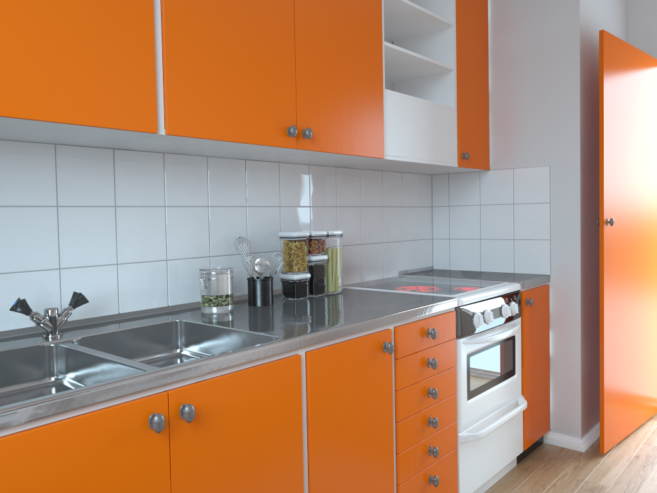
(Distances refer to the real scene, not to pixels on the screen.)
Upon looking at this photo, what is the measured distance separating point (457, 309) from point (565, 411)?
1.17 meters

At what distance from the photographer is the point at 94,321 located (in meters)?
1.77

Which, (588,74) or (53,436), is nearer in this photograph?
(53,436)

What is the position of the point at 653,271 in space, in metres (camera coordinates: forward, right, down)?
(3.20, 1.92, 0.17)

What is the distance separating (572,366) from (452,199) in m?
1.07

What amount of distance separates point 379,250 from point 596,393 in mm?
1380

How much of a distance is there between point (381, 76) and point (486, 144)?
3.21ft

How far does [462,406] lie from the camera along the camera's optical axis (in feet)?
7.17

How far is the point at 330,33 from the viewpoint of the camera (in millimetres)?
2062

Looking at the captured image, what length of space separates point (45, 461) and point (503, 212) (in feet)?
8.41

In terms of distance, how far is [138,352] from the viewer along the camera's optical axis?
171cm

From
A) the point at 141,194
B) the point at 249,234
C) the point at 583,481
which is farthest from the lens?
the point at 583,481

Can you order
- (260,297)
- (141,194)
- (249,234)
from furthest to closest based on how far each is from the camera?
(249,234) > (260,297) > (141,194)

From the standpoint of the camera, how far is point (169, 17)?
5.10 feet

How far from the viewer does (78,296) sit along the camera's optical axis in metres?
1.61

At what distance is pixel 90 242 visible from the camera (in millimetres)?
1770

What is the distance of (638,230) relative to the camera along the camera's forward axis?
3.02 meters

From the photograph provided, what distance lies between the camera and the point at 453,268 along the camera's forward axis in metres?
3.23

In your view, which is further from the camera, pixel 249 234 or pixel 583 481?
pixel 583 481

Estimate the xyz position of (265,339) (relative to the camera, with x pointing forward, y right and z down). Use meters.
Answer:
(1.54, -0.12, 0.27)

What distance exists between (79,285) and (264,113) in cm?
79

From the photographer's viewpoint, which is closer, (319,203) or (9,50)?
(9,50)

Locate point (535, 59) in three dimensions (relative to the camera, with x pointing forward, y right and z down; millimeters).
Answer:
(2884, 1136, -916)
